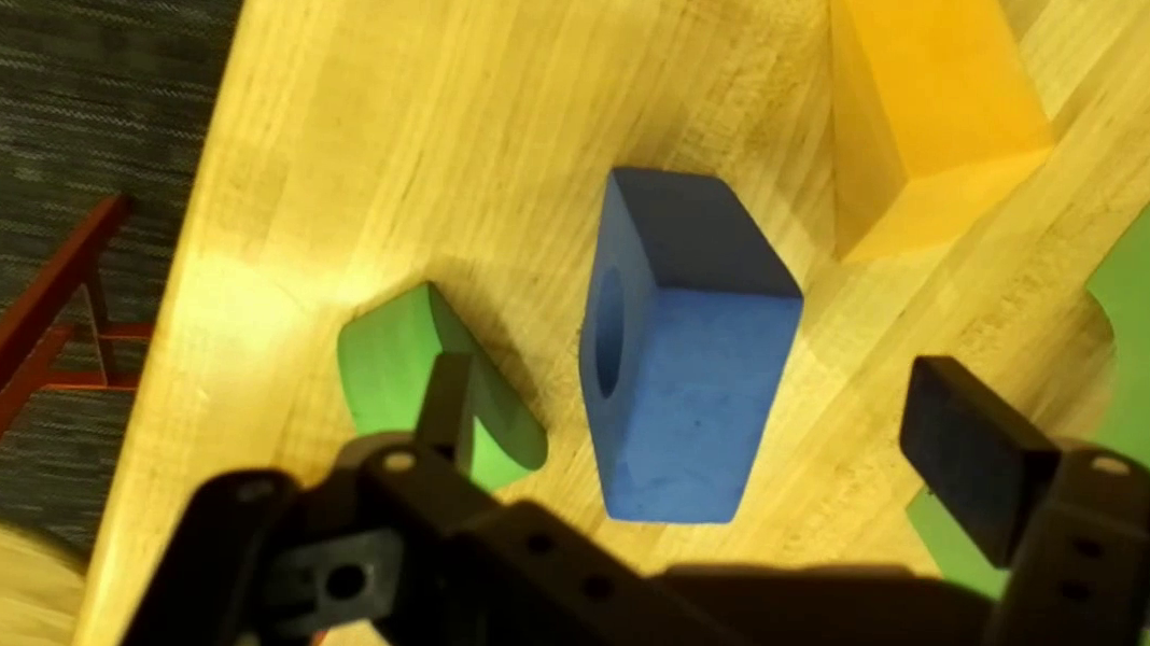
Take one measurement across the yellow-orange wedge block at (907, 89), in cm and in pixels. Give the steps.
True size ≈ 5.2 cm
Edge pixels: (831, 92), (1031, 85)
Apparent size = √((1031 - 831)² + (92 - 85)²) = 200 px
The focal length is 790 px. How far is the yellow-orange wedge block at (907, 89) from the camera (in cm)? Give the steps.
Depth = focal length · true size / apparent size = 790 · 5.2 / 200 = 20.5 cm
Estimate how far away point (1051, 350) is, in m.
0.292
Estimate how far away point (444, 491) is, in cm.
10.7
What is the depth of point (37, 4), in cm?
110.1
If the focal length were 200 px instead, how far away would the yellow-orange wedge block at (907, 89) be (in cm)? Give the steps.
Depth = focal length · true size / apparent size = 200 · 5.2 / 200 = 5.2 cm
